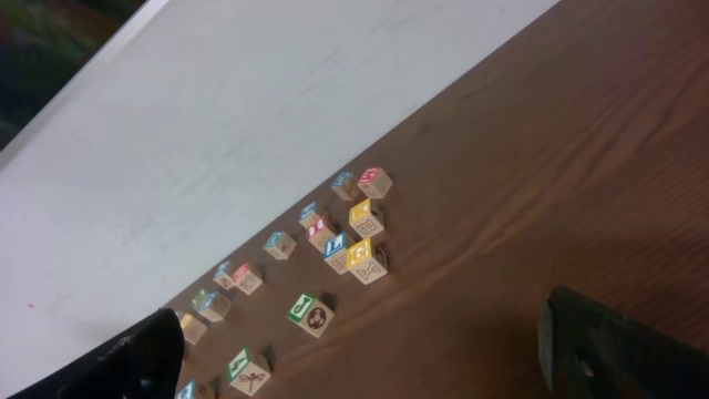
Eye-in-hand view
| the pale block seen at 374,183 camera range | 46.3 cm |
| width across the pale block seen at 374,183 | 3.8 cm |
